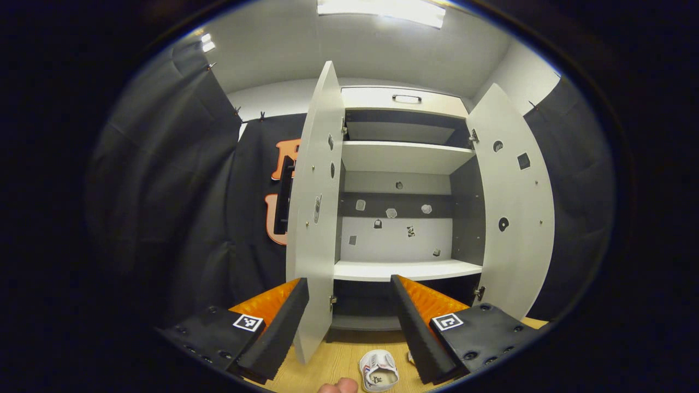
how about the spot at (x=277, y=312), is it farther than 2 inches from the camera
Yep
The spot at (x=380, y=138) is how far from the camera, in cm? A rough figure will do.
82 centimeters
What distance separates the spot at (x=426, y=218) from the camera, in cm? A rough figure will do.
73 centimeters
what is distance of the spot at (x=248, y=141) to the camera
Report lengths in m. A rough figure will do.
1.09 meters
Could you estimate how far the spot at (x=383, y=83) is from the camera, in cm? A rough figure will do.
172 centimeters
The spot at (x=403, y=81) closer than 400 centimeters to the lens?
Yep
